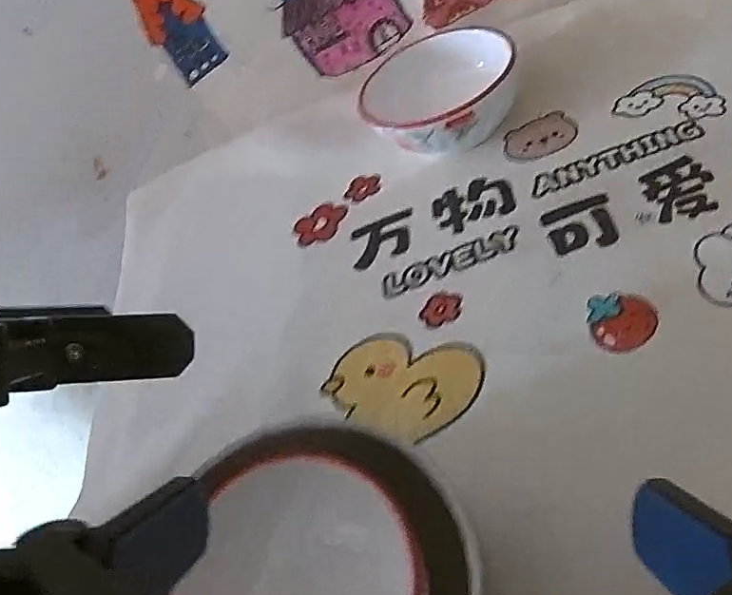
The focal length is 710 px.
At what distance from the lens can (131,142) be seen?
0.484m

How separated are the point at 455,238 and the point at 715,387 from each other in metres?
0.144

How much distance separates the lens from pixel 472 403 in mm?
264

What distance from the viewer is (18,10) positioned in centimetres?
40.0

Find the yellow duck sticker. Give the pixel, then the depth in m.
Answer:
(401, 383), 0.286 m

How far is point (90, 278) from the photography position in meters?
0.576

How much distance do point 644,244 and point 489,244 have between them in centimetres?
7.1

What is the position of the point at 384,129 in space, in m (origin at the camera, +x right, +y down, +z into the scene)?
(0.009, -0.084, 0.346)

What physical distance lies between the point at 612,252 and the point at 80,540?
242 mm

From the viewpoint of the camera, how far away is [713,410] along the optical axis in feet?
0.707

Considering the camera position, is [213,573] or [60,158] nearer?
[213,573]

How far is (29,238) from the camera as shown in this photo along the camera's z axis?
0.540 metres

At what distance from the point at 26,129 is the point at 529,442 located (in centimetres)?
42.1

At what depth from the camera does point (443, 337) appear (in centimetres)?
29.1

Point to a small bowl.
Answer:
(439,94)

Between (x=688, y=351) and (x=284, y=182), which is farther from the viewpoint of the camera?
(x=284, y=182)

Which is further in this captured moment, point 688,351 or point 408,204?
point 408,204

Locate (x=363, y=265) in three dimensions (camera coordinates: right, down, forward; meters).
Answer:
(-0.001, -0.015, 0.341)

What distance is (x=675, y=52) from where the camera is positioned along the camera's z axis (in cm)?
33.9
